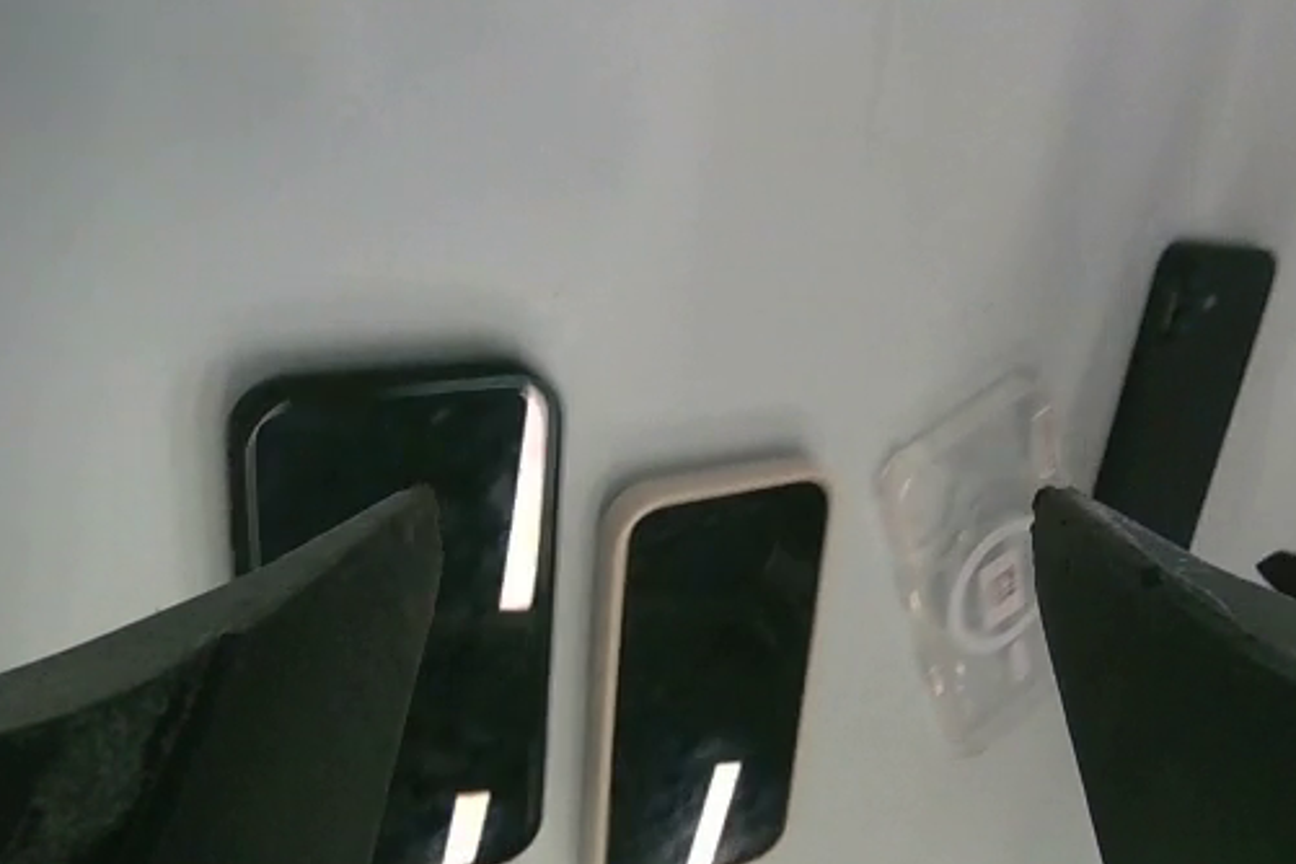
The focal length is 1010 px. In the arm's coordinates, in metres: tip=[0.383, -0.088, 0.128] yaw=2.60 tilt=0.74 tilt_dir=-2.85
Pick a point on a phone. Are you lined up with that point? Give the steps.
Phone: at (715, 552)
Spot straight below the gripper: (483, 326)
Gap right in the image ≈ 0.058 m
Gap up in the image ≈ -0.075 m
Image right, in the arm's axes = (cos(yaw), sin(yaw)) = (cos(2.60), sin(2.60)) = (-0.857, 0.516)
Image up, in the arm's axes = (-sin(yaw), cos(yaw)) = (-0.516, -0.857)
Move = gap right × image right + gap up × image up = 0.058 × (-0.857, 0.516) + (-0.075) × (-0.516, -0.857) = (-0.011, 0.094) m
Goal = tip + move = (0.383, -0.088) + (-0.011, 0.094) = (0.372, 0.006) m
Length of the move = √((-0.011)² + 0.094²) = 0.095 m
Lined up (within 0.02 m)? 0.095 ≥ 0.02, so no
